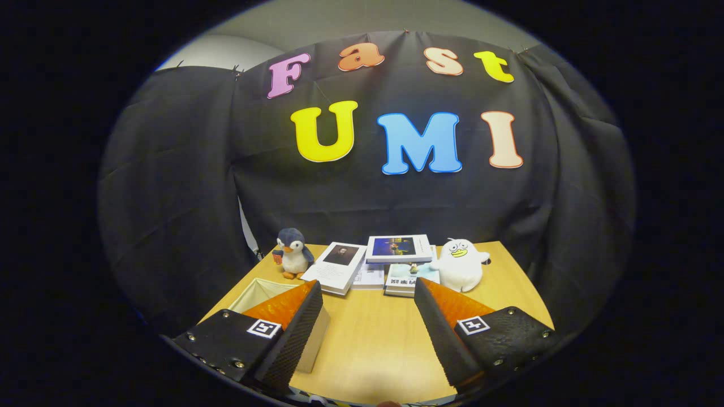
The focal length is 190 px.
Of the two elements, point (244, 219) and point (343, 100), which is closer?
point (343, 100)

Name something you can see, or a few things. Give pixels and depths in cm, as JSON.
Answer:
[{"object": "wooden table", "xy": [373, 339], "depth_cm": 38.2}, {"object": "beige storage box", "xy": [255, 289], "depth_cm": 40.9}, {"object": "penguin plush", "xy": [293, 252], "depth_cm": 60.9}, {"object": "white duck plush", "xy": [459, 264], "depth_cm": 48.7}]

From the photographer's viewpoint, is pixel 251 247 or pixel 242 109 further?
pixel 251 247

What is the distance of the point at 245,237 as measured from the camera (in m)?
1.055

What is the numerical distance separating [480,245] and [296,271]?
31.40 inches

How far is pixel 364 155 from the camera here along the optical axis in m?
0.784

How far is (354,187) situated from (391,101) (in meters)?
0.485

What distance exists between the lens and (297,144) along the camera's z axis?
81.1 cm

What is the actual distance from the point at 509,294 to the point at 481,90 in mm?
959

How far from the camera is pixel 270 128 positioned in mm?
799

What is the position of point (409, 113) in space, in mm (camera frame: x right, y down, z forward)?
(179, -474, 673)

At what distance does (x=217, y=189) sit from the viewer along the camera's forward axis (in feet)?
2.592

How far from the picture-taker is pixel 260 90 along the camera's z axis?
710 mm

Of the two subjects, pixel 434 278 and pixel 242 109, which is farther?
pixel 242 109

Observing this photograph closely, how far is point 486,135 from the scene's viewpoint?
62.4 cm

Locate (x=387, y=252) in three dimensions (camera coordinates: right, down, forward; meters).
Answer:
(0.070, 0.170, 0.642)

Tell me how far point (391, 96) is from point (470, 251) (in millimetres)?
758

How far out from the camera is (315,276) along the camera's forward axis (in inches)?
22.74
